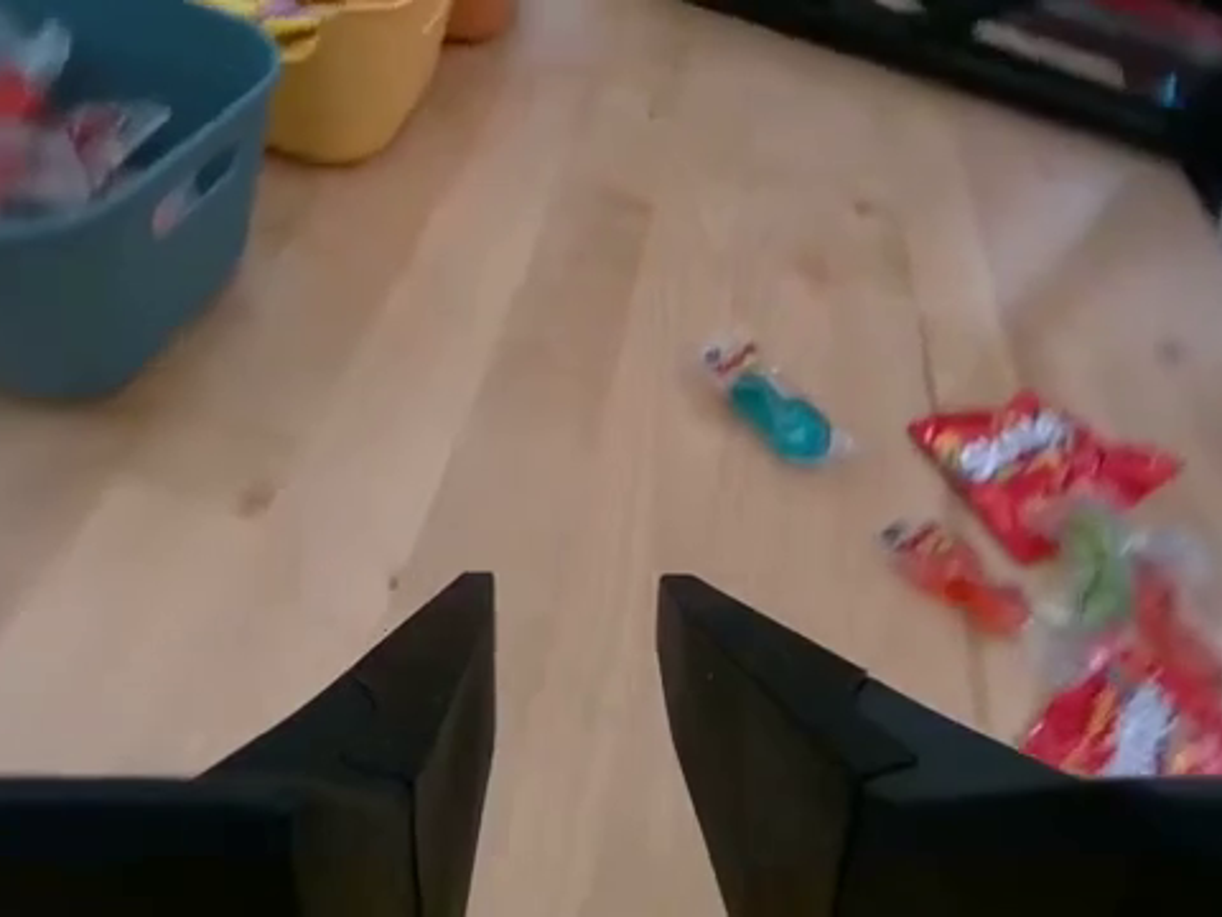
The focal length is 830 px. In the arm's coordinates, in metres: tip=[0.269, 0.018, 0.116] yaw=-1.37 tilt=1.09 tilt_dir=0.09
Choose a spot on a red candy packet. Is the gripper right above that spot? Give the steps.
Red candy packet: pixel (1022, 457)
Spot straight below the gripper: (455, 880)
Gap right in the image ≈ 0.220 m
Gap up in the image ≈ 0.165 m
Image right, in the arm's axes = (cos(yaw), sin(yaw)) = (cos(-1.37), sin(-1.37)) = (0.199, -0.980)
Image up, in the arm's axes = (-sin(yaw), cos(yaw)) = (0.980, 0.199)
Move = gap right * image right + gap up * image up = 0.220 * (0.199, -0.980) + 0.165 * (0.980, 0.199) = (0.205, -0.183) m
Target = tip + move = (0.269, 0.018) + (0.205, -0.183) = (0.474, -0.165) m
Distance to move = sqrt(0.205^2 + (-0.183)^2) = 0.275 m
Lined up (within 0.02 m)? 0.275 >= 0.02, so no
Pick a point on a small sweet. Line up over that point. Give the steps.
Small sweet: pixel (935, 559)
Spot straight below the gripper: (455, 880)
Gap right in the image ≈ 0.171 m
Gap up in the image ≈ 0.116 m
Image right, in the arm's axes = (cos(yaw), sin(yaw)) = (cos(-1.37), sin(-1.37)) = (0.199, -0.980)
Image up, in the arm's axes = (-sin(yaw), cos(yaw)) = (0.980, 0.199)
Move = gap right * image right + gap up * image up = 0.171 * (0.199, -0.980) + 0.116 * (0.980, 0.199) = (0.148, -0.144) m
Target = tip + move = (0.269, 0.018) + (0.148, -0.144) = (0.417, -0.126) m
Distance to move = sqrt(0.148^2 + (-0.144)^2) = 0.206 m
Lined up to begin with (within 0.02 m)? 0.206 >= 0.02, so no
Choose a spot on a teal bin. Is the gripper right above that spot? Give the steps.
Teal bin: pixel (36, 304)
Spot straight below the gripper: (455, 880)
Gap right in the image ≈ -0.128 m
Gap up in the image ≈ 0.121 m
Image right, in the arm's axes = (cos(yaw), sin(yaw)) = (cos(-1.37), sin(-1.37)) = (0.199, -0.980)
Image up, in the arm's axes = (-sin(yaw), cos(yaw)) = (0.980, 0.199)
Move = gap right * image right + gap up * image up = -0.128 * (0.199, -0.980) + 0.121 * (0.980, 0.199) = (0.093, 0.150) m
Target = tip + move = (0.269, 0.018) + (0.093, 0.150) = (0.362, 0.168) m
Distance to move = sqrt(0.093^2 + 0.150^2) = 0.176 m
Lined up (within 0.02 m)? 0.176 >= 0.02, so no
